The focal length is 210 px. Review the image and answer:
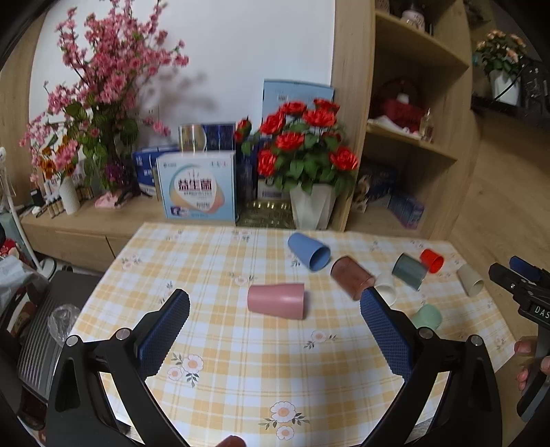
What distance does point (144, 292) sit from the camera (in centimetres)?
41.1

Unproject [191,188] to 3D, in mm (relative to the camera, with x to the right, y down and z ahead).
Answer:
(-281, -137, 680)

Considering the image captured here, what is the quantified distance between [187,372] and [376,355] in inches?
13.72

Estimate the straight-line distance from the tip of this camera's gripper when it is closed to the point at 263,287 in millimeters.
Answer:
274

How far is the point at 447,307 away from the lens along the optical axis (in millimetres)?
398

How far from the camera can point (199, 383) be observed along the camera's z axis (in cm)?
26.6

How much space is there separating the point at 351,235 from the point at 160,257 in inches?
23.33

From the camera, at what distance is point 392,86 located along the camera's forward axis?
0.62 m

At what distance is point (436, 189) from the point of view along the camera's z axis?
2.127 feet

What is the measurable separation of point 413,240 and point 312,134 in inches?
21.74

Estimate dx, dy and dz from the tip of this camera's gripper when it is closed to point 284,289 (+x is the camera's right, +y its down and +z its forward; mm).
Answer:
(20, 77, 250)

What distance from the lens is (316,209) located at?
25.51 inches

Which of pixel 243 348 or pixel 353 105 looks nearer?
pixel 243 348

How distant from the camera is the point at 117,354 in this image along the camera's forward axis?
5.0cm

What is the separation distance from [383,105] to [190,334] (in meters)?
0.95

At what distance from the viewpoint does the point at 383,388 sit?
10.22 inches

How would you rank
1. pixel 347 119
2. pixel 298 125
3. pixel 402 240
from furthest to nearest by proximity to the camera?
pixel 402 240 → pixel 347 119 → pixel 298 125

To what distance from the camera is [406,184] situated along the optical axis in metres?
0.87

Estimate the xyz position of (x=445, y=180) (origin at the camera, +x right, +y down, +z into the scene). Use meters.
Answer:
(0.654, -0.185, 0.594)

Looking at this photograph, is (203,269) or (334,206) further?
(334,206)

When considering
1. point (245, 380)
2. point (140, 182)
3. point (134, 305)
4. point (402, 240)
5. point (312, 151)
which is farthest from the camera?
point (140, 182)

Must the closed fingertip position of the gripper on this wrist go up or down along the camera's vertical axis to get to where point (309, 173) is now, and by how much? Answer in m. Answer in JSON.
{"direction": "up", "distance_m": 0.166}

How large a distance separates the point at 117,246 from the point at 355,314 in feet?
2.78

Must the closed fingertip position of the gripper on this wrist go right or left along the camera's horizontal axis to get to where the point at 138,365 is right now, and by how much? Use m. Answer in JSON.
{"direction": "left", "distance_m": 0.049}

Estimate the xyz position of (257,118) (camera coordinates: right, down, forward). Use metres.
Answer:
(-0.066, -0.467, 0.812)

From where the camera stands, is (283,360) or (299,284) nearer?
(283,360)

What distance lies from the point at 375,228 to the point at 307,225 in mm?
299
